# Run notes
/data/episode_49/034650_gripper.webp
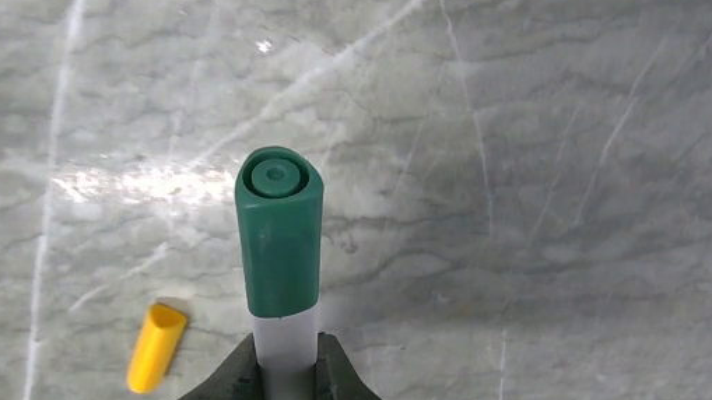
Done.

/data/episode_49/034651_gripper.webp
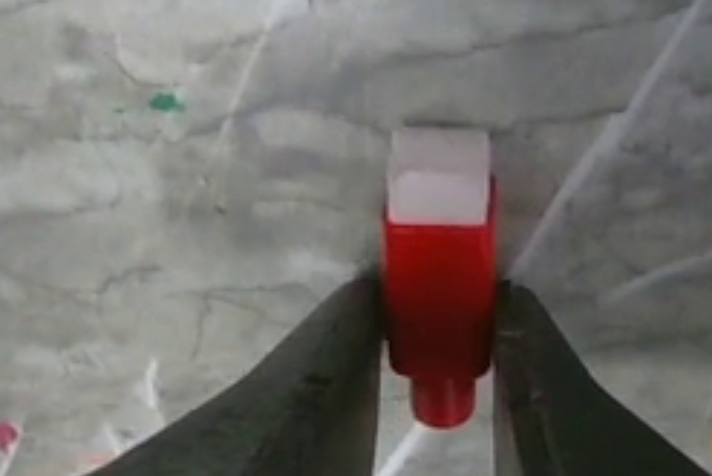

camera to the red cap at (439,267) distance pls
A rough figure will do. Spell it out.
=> fourteen centimetres
